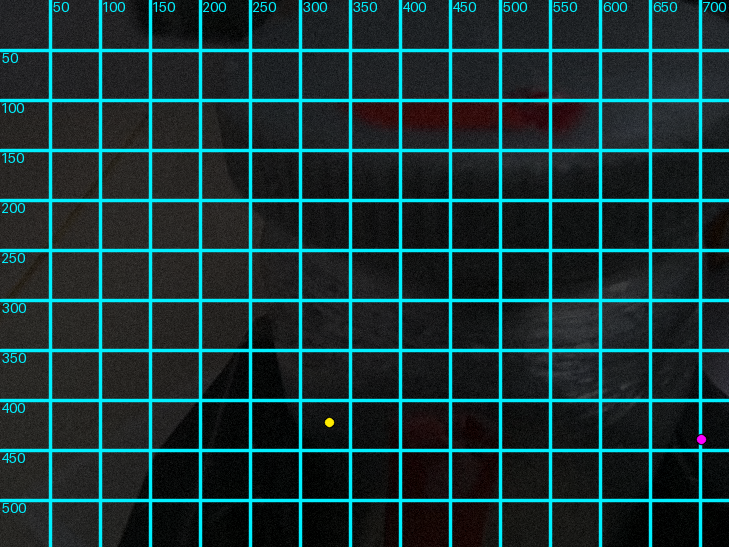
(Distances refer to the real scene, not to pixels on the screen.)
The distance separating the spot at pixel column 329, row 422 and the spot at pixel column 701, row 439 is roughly 3.7 cm.
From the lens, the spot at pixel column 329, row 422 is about 6.2 cm away.
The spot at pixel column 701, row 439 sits 6.4 cm from the camera.
